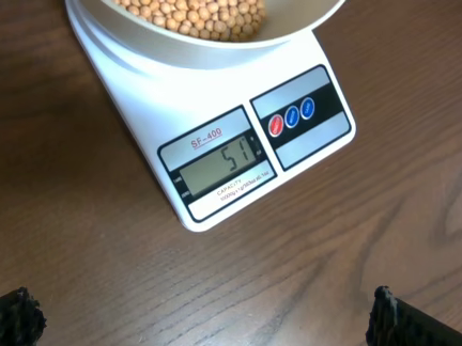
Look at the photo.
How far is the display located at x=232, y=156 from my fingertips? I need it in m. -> 0.149 m
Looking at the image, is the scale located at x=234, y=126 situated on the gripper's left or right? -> Right
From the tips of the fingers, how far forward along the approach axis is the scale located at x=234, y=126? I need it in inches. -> 6.2 in
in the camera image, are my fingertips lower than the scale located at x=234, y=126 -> Yes
